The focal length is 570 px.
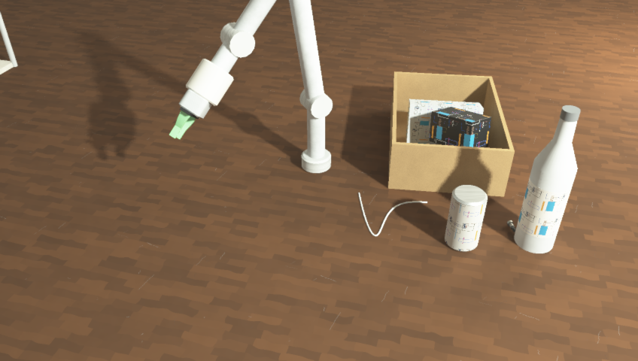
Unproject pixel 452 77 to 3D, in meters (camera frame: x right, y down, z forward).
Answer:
(0.359, -0.276, 1.521)

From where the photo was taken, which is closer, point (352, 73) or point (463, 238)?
point (463, 238)

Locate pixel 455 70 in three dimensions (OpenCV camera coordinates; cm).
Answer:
(44.3, -35.8, 183.6)

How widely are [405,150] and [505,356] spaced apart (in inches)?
19.14

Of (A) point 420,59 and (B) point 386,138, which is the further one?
(A) point 420,59

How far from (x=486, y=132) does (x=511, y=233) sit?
0.251 m

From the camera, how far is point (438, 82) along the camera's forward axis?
5.031ft

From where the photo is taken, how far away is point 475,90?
153.4 cm

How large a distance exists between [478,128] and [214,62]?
592mm

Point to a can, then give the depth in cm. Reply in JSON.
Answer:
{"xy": [465, 217], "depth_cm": 107.3}

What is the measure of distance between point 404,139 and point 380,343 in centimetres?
66.4

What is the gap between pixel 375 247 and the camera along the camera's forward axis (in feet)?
3.729

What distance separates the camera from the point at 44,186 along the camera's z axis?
4.291ft

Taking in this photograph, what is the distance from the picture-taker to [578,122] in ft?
5.092

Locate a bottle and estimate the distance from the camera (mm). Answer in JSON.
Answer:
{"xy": [548, 187], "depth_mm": 1033}

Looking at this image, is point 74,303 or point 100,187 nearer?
point 74,303

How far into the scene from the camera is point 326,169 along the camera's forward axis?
1353 mm

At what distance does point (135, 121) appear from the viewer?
1558mm

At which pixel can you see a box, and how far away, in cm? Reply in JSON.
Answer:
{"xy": [460, 128], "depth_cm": 127.4}

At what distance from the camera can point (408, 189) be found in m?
1.295
